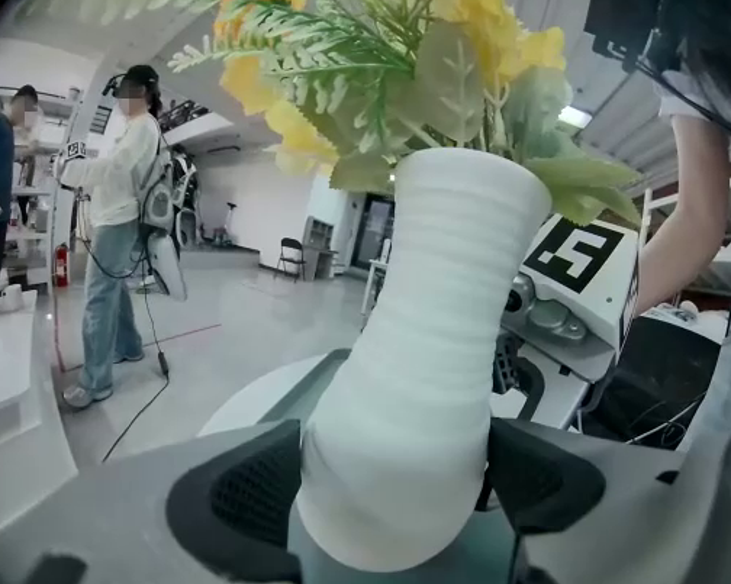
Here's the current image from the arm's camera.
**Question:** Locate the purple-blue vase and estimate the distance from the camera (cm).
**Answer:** not in frame

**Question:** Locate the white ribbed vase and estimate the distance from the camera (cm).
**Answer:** (421,365), 7 centimeters

